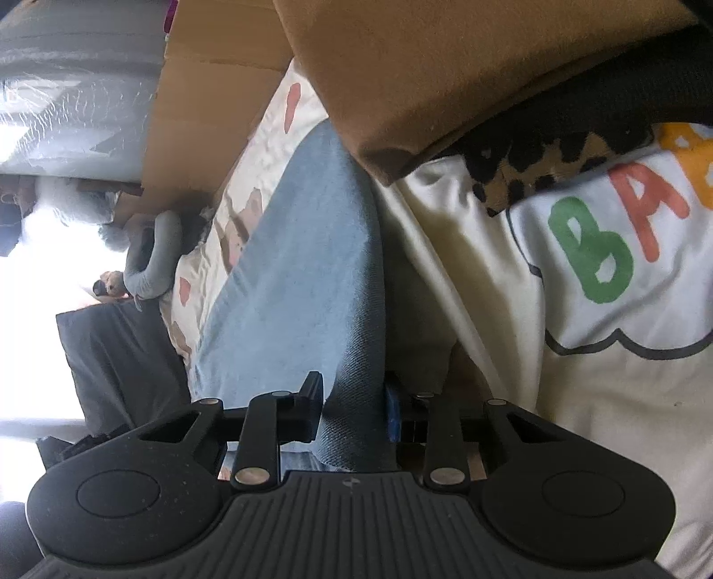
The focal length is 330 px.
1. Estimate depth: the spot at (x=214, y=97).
0.433 m
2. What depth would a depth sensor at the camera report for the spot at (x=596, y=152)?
0.090 m
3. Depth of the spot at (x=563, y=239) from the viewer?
0.115 m
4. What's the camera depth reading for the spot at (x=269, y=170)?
0.404 m
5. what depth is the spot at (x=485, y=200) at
0.132 m
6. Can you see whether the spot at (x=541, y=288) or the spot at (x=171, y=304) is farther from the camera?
the spot at (x=171, y=304)
